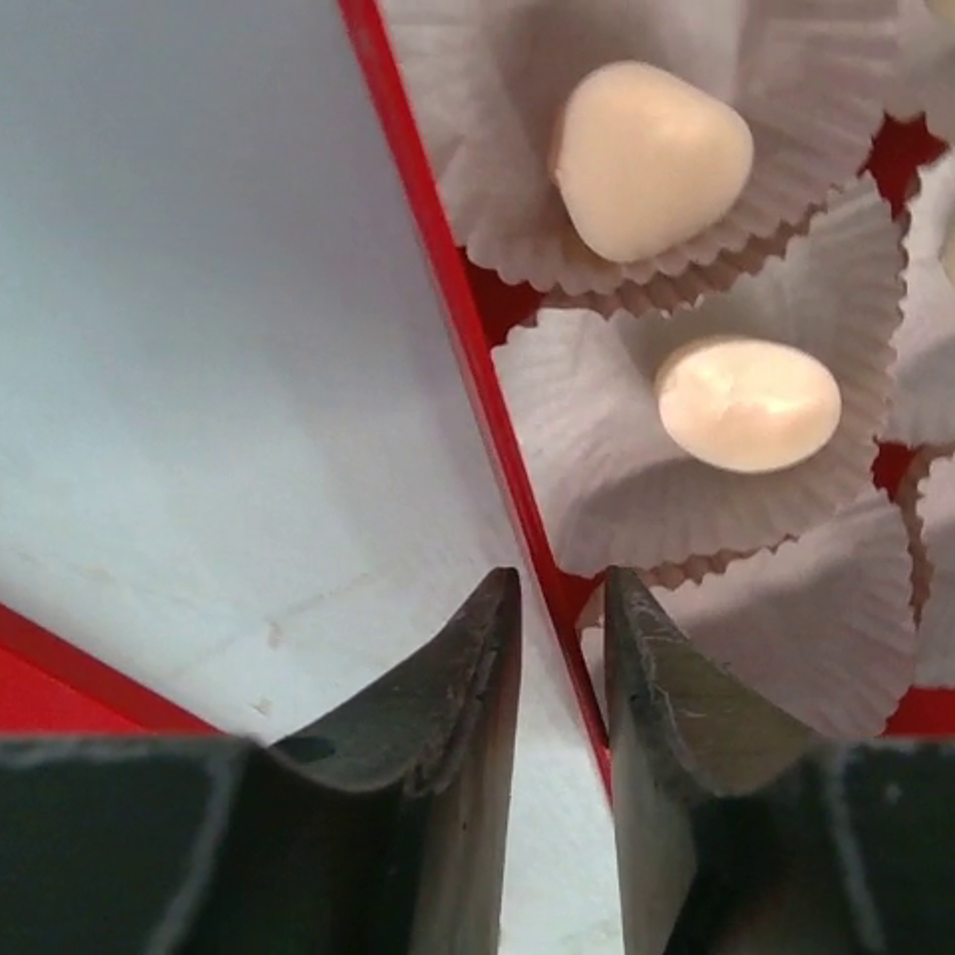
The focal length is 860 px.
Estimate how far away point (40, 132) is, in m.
0.141
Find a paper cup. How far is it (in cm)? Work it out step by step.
Location: (788, 58)
Opposite edges: (428, 153), (866, 153)
Apparent size = 866 - 428 = 438 px
Actual size ≈ 7.5 cm
Distance = focal length · actual size / apparent size = 860 · 7.5 / 438 = 14.7 cm
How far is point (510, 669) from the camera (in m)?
0.119
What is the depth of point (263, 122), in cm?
14.7
